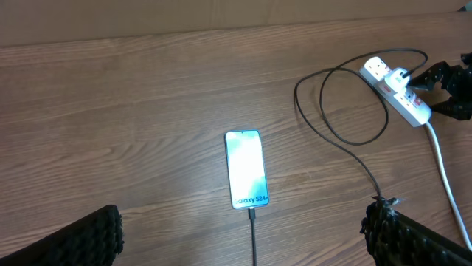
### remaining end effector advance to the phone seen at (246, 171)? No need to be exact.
34 cm

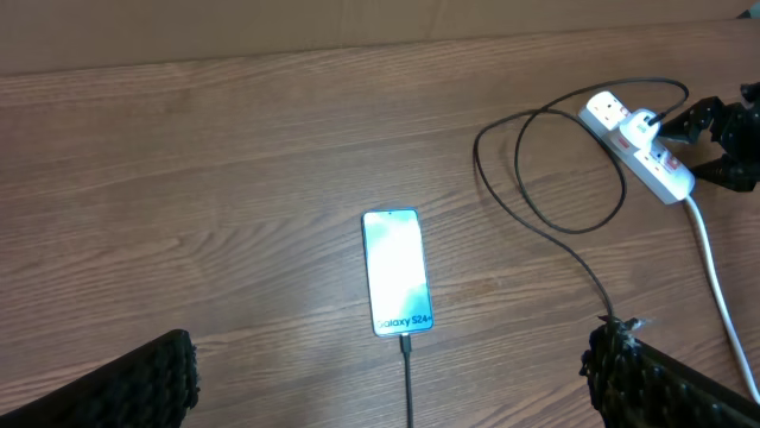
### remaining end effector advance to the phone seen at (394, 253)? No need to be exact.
36 cm

